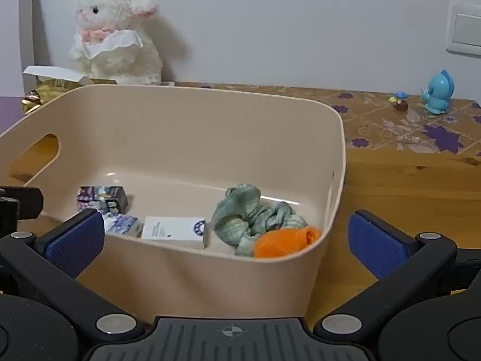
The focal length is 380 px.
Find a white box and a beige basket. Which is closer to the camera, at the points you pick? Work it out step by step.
White box: at (187, 233), depth ≈ 34.3 cm
Beige basket: at (175, 145), depth ≈ 41.2 cm
Depths: 34.3 < 41.2
Closer: white box
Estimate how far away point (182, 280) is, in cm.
20.0
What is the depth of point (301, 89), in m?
0.671
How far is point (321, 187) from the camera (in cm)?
35.9
